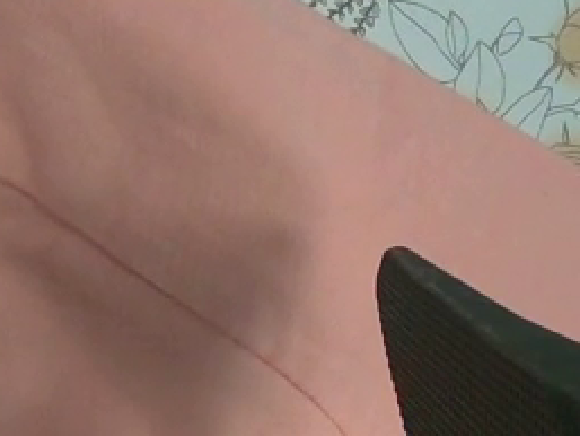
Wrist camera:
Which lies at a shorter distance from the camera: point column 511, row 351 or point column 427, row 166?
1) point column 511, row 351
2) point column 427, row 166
1
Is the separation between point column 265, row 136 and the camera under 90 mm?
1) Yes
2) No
2
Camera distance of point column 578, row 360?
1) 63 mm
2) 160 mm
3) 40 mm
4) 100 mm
4
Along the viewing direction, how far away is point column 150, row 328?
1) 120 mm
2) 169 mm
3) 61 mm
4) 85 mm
2
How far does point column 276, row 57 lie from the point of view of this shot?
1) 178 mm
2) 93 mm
1
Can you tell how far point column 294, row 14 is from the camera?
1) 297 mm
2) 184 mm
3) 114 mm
2
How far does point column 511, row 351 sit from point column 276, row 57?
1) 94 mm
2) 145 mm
1
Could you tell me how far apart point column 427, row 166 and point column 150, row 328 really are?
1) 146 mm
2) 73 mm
2
